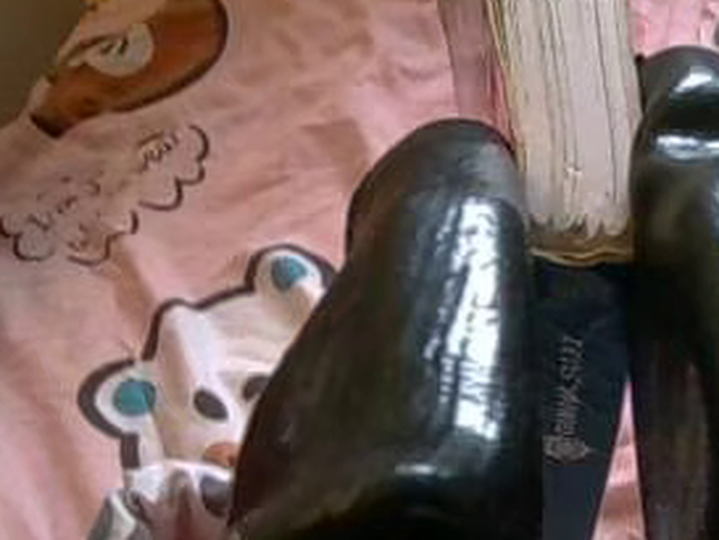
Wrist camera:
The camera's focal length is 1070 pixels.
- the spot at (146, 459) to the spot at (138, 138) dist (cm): 32.4
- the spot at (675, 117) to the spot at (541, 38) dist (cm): 1.3
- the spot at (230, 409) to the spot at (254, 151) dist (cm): 24.3
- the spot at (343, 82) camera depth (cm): 79.5
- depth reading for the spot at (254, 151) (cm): 77.0
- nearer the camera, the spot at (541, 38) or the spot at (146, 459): spot at (541, 38)
